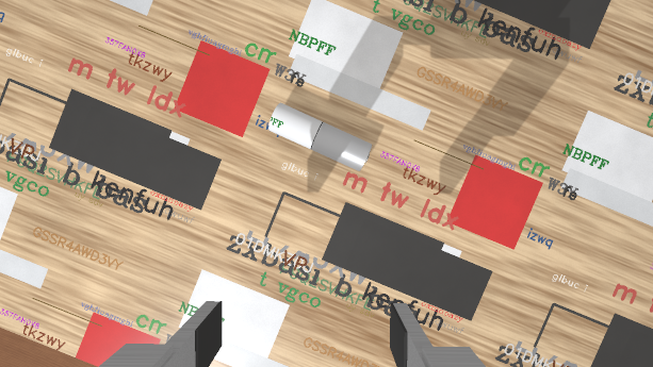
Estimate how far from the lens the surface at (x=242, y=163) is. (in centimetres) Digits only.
22.3
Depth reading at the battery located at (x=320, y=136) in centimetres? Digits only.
20.2
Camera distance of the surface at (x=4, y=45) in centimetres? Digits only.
22.1
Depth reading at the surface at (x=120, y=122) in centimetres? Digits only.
22.3
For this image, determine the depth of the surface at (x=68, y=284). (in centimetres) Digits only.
22.7
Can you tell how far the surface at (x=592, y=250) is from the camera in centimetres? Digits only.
22.5
